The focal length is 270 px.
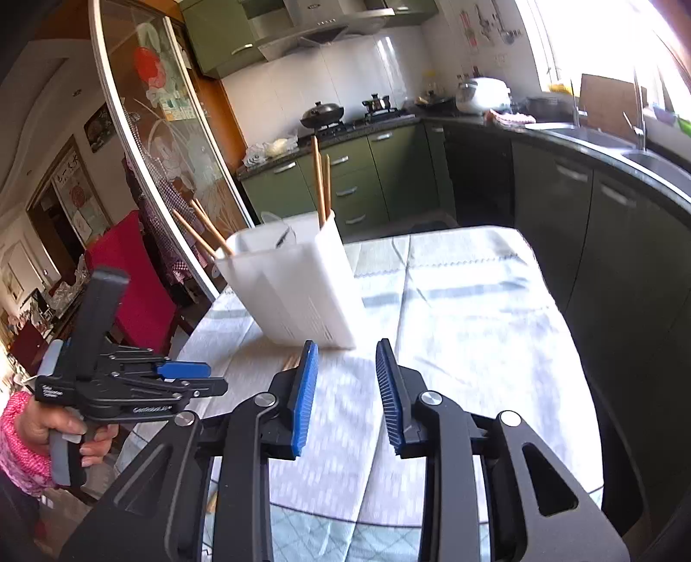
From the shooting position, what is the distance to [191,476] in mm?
47

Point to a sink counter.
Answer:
(604, 142)

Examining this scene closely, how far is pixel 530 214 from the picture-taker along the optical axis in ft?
2.659

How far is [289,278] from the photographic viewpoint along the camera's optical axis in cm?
25.7

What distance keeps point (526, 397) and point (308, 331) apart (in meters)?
0.255

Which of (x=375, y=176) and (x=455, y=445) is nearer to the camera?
(x=455, y=445)

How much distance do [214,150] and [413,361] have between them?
5.270ft

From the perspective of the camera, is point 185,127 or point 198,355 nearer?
point 198,355

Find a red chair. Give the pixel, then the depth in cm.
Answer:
(137,281), 91.0 cm

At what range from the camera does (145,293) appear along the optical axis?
959 mm

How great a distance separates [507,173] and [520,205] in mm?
136

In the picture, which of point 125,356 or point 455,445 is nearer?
point 455,445

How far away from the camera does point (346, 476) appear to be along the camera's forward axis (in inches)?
7.83

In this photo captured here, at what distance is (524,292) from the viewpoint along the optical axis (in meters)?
0.290

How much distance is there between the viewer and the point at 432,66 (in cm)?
155.6

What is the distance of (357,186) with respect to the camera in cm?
167.8

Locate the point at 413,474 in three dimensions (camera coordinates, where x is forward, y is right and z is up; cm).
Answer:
(18.3, 6.1, -16.4)

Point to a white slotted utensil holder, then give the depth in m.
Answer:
[297,285], 0.261 m

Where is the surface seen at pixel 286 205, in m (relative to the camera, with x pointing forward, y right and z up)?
(1.702, -0.382, 0.533)

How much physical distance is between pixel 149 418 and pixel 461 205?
5.455 ft
